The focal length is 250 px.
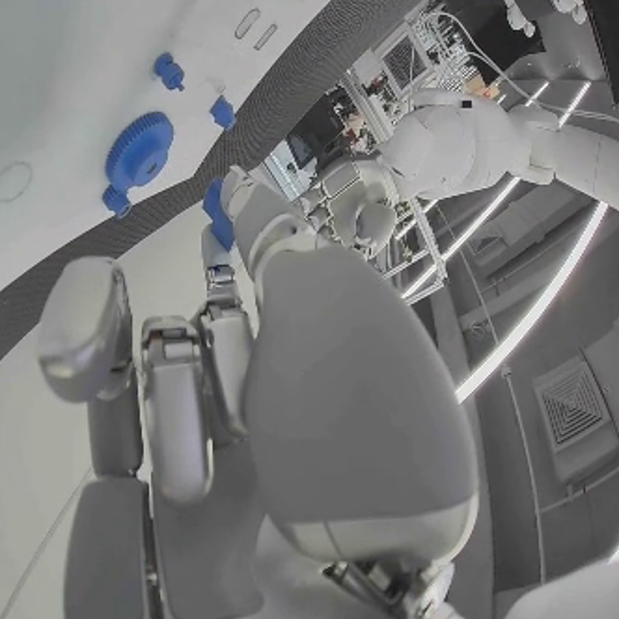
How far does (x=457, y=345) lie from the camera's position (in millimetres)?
2829

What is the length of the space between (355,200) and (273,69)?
0.177 meters

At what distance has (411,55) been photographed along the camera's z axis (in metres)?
2.166

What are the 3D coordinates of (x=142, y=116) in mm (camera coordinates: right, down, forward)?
(-120, -113, 136)

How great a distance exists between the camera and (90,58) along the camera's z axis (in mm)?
65

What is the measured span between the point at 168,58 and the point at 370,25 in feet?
1.353

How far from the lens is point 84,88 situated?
0.245 ft

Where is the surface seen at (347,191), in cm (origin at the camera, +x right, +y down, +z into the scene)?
(3.9, -9.2, 23.5)

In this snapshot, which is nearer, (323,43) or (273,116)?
(323,43)

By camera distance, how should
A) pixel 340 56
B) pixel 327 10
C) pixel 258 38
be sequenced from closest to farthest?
1. pixel 258 38
2. pixel 327 10
3. pixel 340 56

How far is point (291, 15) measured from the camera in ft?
0.552

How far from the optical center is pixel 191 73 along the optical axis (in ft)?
0.469

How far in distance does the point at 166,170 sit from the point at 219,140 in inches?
4.02

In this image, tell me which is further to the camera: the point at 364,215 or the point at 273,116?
the point at 273,116

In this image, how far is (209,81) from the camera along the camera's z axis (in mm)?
171

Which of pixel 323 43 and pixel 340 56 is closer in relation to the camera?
pixel 323 43

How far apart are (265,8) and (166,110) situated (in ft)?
0.340

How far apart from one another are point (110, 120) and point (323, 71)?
433 mm

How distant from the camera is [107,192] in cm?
15.9

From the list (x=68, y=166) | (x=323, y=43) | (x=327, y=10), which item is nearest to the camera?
(x=68, y=166)

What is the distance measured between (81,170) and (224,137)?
241 millimetres

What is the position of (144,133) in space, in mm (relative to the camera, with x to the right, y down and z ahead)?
(-117, -101, 138)

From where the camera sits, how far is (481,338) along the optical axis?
9.214ft
